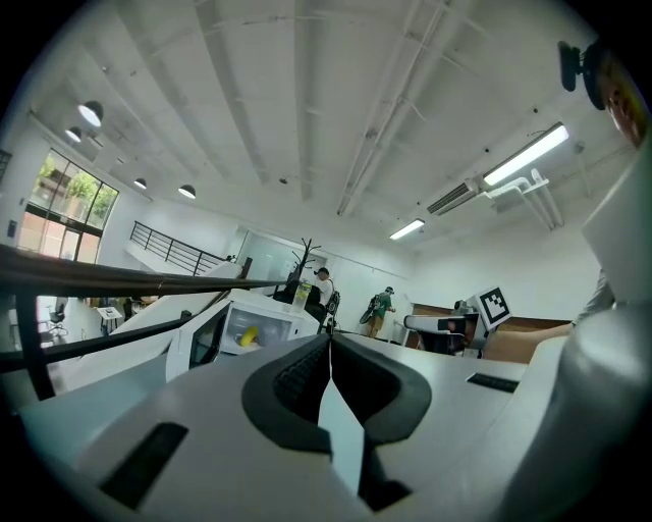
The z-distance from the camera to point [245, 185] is 4.46 m.
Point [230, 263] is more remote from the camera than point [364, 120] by 1.56 m.
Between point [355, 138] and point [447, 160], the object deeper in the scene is point [355, 138].
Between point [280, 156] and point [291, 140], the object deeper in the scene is point [280, 156].
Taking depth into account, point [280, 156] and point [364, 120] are 2.14 m apart.
